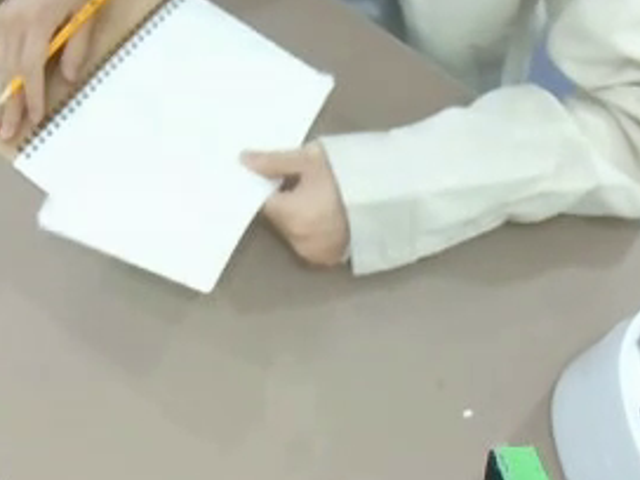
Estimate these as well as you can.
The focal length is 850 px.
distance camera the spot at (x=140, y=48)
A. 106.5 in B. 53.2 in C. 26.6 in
C. 26.6 in
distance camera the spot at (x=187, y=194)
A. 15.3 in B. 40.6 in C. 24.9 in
C. 24.9 in
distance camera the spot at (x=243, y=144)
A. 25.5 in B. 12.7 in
A. 25.5 in
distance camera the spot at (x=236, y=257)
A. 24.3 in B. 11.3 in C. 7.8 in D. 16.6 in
A. 24.3 in
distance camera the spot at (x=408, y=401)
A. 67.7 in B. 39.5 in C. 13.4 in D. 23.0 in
D. 23.0 in
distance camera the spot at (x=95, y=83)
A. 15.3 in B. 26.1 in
B. 26.1 in
